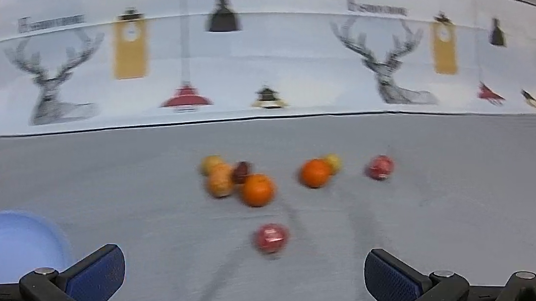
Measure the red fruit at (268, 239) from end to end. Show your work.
Real span: about 3.4 cm
Endpoints: (259, 249), (282, 226)
Apparent span = sqrt((282 - 259)^2 + (249 - 226)^2) = 33 px
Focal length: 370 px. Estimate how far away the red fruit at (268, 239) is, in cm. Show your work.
Distance = focal length * real span / apparent span = 370 * 3.4 / 33 = 38.1 cm
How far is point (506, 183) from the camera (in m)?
0.442
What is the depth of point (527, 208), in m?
0.398
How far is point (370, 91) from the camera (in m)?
0.641
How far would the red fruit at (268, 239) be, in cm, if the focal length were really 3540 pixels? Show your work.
Distance = focal length * real span / apparent span = 3540 * 3.4 / 33 = 364.7 cm
